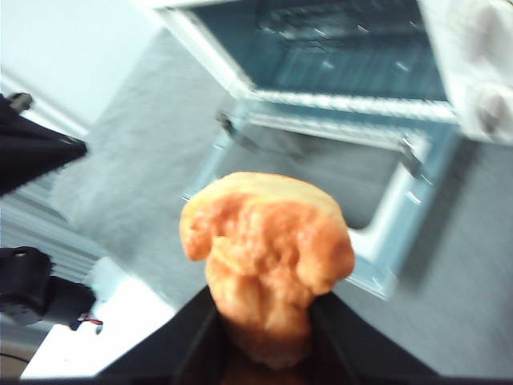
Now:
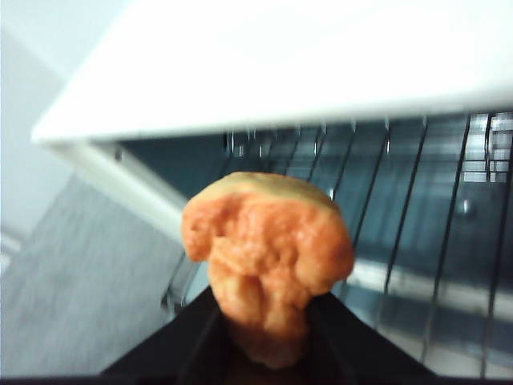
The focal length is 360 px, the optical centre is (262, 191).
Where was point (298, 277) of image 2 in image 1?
moved
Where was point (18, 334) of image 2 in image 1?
[107, 165]
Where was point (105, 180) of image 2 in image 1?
[188, 36]
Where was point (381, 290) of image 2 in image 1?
[346, 113]
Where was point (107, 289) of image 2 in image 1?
[172, 133]
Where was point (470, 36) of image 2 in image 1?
out of view
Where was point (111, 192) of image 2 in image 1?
[190, 46]
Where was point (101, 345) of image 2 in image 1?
[171, 164]
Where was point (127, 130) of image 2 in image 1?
out of view
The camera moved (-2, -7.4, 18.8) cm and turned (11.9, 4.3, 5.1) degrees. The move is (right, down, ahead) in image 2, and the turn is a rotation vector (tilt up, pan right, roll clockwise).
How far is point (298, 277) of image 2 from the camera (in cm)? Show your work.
Match in image 1: it moved, so can't triangulate
Depth ≈ 8.7 cm
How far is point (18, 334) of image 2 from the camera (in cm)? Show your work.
Match in image 1: (107, 165)
Lens distortion: small
Without the rotation = (107, 165) rotated by (-11.9, -4.3, -5.1) degrees = (74, 256)
Parallax in y = 256 - 334 = -78 px
Pixels from centre = 256 - 191 = 65 px
Depth = (focal length * move down - pixels from centre * move ahead) / parallax = (360 * (-7.4) - 65 * 18.8) / (-78) = (-2664 - 1222) / (-78) = -3886 / (-78) = 49.8 cm
